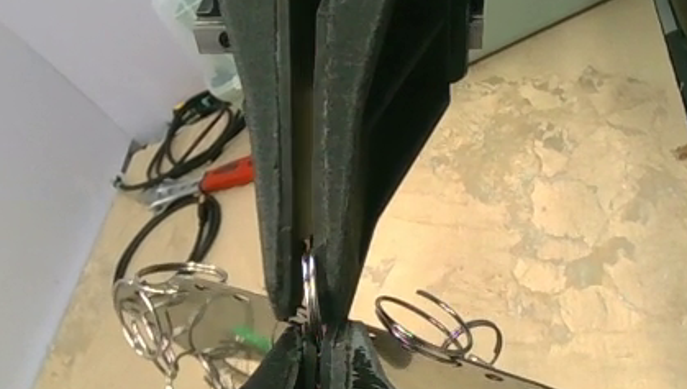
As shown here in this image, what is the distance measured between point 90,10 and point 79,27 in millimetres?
37

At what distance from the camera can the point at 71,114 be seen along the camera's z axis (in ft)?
3.277

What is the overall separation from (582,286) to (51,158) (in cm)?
74.4

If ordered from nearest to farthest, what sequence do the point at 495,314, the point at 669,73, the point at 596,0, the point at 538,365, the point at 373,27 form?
the point at 373,27
the point at 538,365
the point at 495,314
the point at 669,73
the point at 596,0

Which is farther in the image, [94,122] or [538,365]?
[94,122]

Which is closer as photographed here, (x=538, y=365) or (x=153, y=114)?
(x=538, y=365)

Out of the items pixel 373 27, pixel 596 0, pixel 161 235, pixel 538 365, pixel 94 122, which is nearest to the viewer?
pixel 373 27

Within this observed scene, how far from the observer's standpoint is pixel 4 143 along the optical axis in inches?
35.18

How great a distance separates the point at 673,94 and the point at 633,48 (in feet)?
0.231

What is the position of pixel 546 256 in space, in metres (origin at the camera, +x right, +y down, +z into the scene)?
(0.140, 0.043, 0.479)

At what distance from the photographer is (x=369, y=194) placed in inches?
6.08

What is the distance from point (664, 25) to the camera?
0.546 metres

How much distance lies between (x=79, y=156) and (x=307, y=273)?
3.035 ft

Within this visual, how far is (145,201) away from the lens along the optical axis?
894 millimetres

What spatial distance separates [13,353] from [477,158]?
22.92 inches

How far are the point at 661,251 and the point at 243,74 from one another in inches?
14.58

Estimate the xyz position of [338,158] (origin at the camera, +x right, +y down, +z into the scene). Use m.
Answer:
(-0.001, -0.007, 0.133)

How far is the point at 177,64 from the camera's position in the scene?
3.189 ft

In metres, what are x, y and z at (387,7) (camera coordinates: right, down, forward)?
(0.008, -0.035, 0.132)

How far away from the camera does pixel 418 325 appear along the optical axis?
50.6cm

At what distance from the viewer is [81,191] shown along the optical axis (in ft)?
3.182

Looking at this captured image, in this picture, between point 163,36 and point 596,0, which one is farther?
point 163,36

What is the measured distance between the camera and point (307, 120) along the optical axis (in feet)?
0.450
